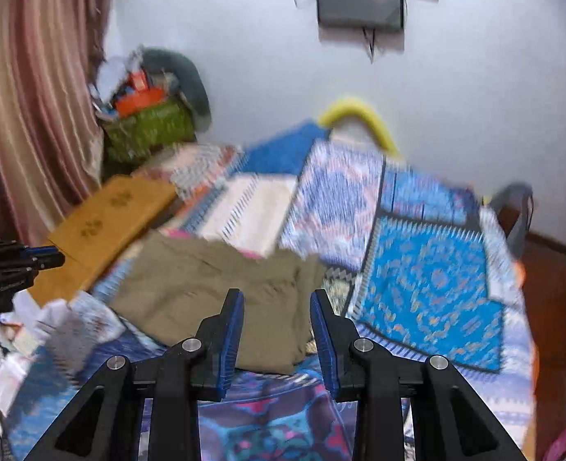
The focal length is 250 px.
the spot at 363,231/the patchwork blanket at pixel 430,288 closer to camera: the patchwork blanket at pixel 430,288
the spot at 353,125 z distance from camera: 123 cm
nearer to lens (the spot at 134,333 / the spot at 98,250): the spot at 134,333
sensor-to-spot at 359,186 distance: 51 cm
the spot at 156,100 depth: 115 cm
